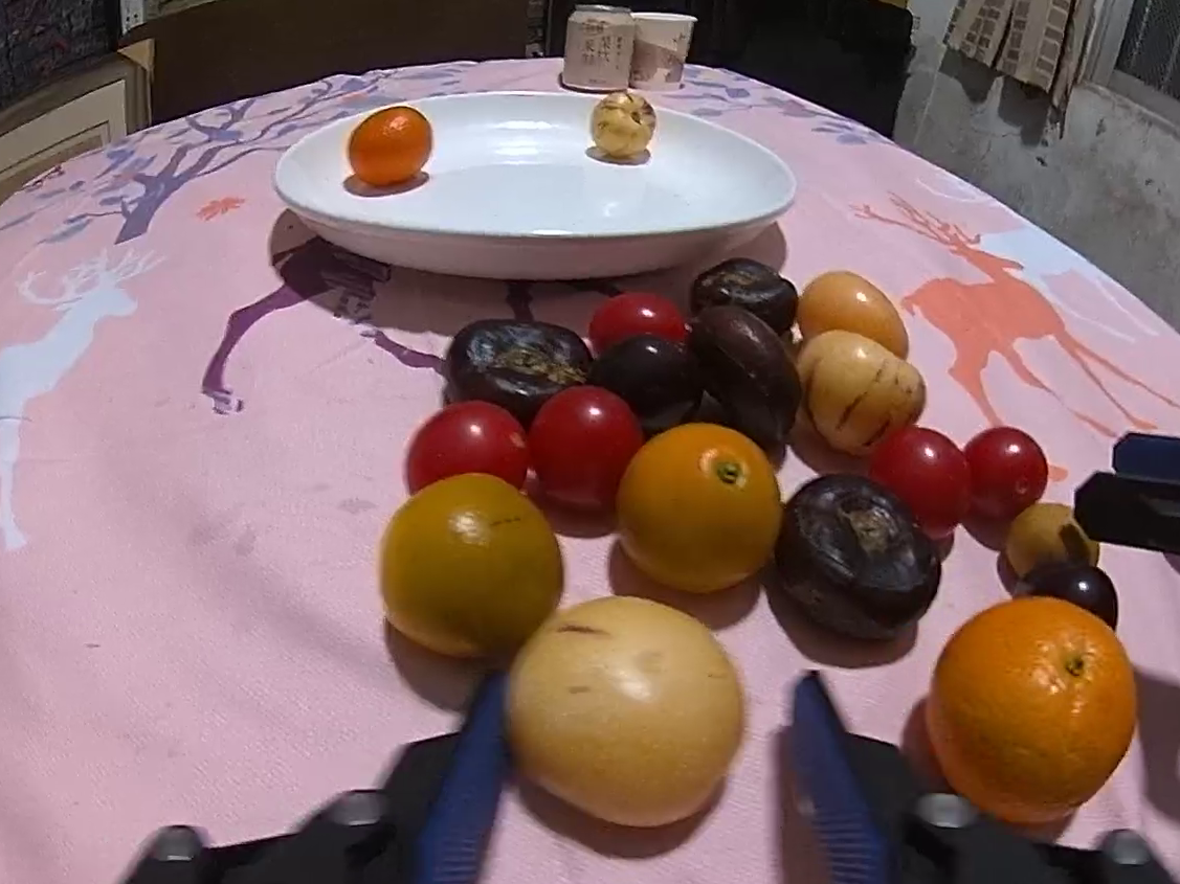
Prompt: If the image were displayed upside down on a monitor, which of the paper cup or the orange at (1036, 690) would a viewer see further down the screen?
Response: the paper cup

Prompt: If a depth cutoff kept only the closer of the orange at (1036, 690) and the paper cup, would the orange at (1036, 690) be kept?
Response: yes

Prompt: From the camera's view, does putting your hand on the left side of the yellow tomato at (471, 559) and pushing move the yellow tomato at (471, 559) toward the paper cup?
Response: yes

Prompt: If a person has spotted the paper cup, is looking rightward in the picture the right advice for finding the orange at (1036, 690)?
Response: yes

Prompt: If the photo were rotated 90 degrees clockwise, which would be further left: the small speckled fruit at (622, 690) or the paper cup?
Response: the small speckled fruit

Prompt: An arrow drawn on the photo from the orange at (1036, 690) to the yellow tomato at (471, 559) points which way horizontally, left or right?
Response: left

